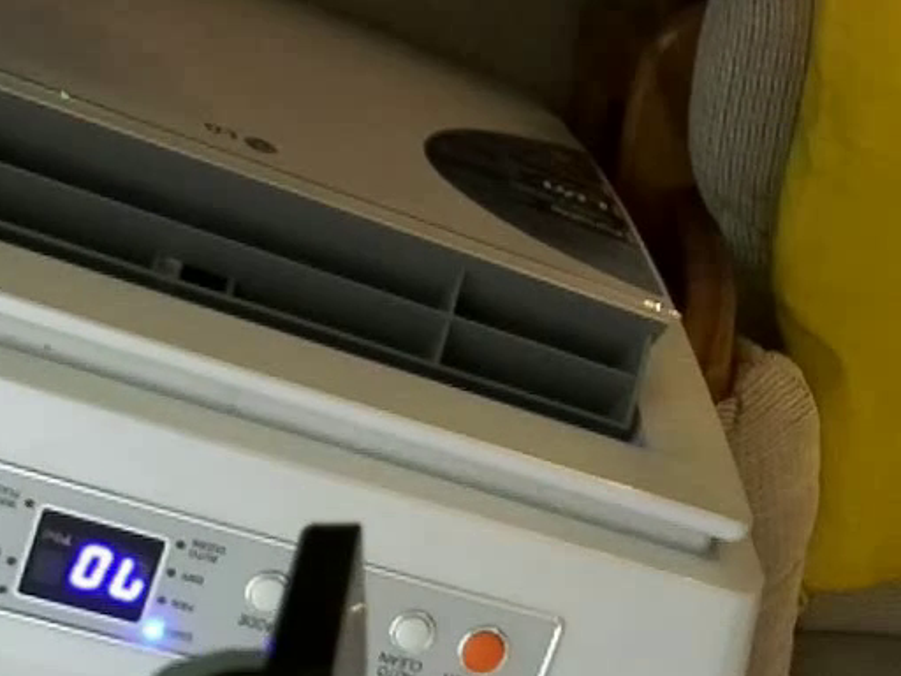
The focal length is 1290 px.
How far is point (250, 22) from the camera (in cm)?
84.8
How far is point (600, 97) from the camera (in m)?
0.956
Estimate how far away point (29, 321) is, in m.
0.411
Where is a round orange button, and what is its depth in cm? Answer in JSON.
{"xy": [486, 643], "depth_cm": 45.3}
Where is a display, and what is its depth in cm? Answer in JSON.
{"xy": [94, 560], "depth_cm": 42.0}
